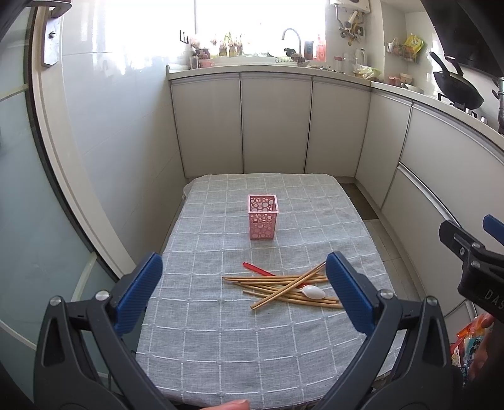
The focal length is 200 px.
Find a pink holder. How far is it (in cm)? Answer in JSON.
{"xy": [263, 216], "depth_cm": 47.2}
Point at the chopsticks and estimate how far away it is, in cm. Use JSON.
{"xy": [283, 289], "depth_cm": 37.3}
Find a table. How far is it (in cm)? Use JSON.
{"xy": [220, 347], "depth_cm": 28.8}
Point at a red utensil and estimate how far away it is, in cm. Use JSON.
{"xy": [254, 268], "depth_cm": 43.5}
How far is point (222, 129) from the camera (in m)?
1.044
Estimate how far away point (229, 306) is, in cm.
36.0
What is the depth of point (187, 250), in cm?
47.8
